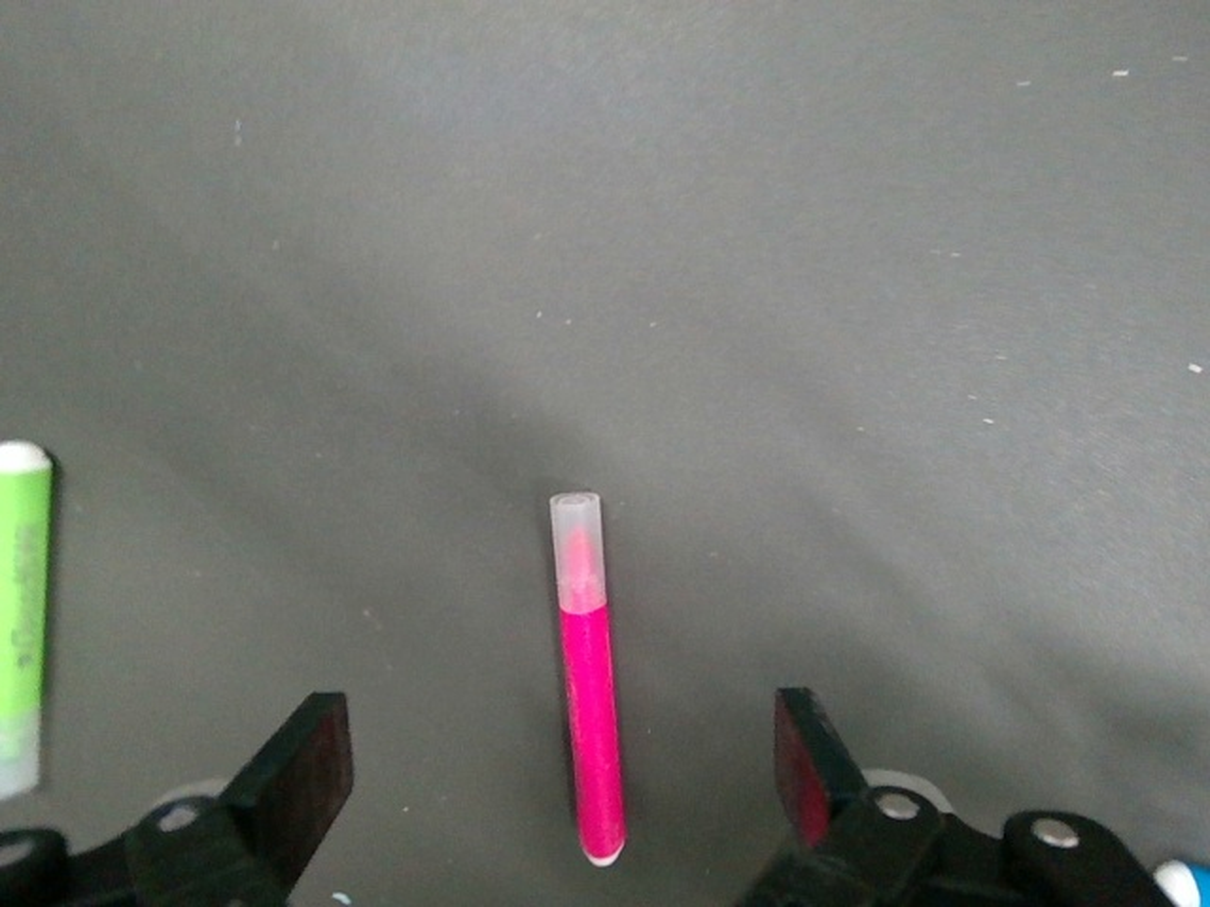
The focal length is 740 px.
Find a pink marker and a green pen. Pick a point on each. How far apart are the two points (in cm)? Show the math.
Pink marker: at (587, 703), depth ≈ 23.4 cm
Green pen: at (19, 615), depth ≈ 24.2 cm
Difference across the image ≈ 19.1 cm
Depth difference = 24.2 - 23.4 = 0.8 cm
Total distance = sqrt(difference across the image^2 + depth difference^2) = sqrt(19.1^2 + 0.8^2) = 19.1 cm
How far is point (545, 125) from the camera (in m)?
0.202
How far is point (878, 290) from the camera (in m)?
0.206
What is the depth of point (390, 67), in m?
0.201
